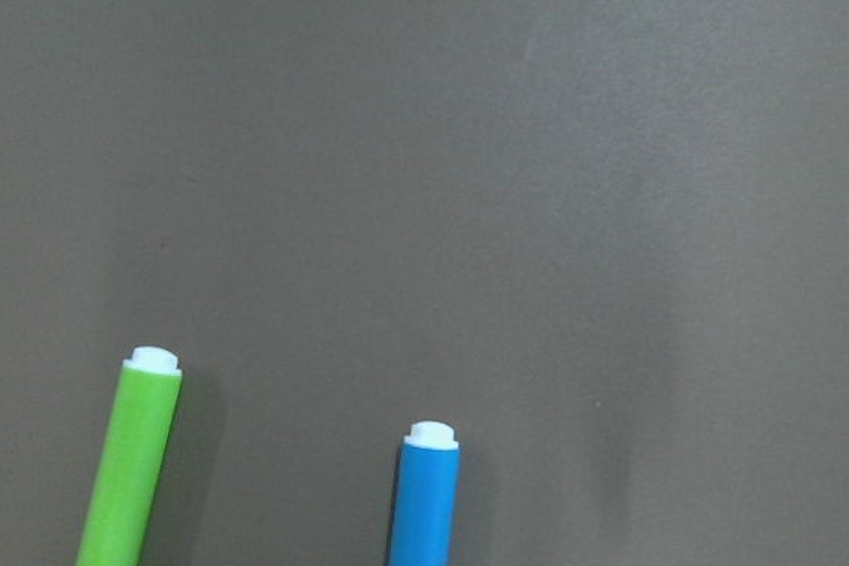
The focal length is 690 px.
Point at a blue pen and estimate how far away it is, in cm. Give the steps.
Location: (430, 449)
Endpoints: (390, 554), (444, 560)
Size in pixels = √((444 - 390)² + (560 - 554)²) = 54 px
Real size ≈ 1.4 cm
Distance = focal length · real size / size in pixels = 690 · 1.4 / 54 = 17.9 cm
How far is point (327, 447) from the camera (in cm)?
18.3
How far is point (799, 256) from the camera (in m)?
0.189
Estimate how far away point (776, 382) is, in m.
0.187
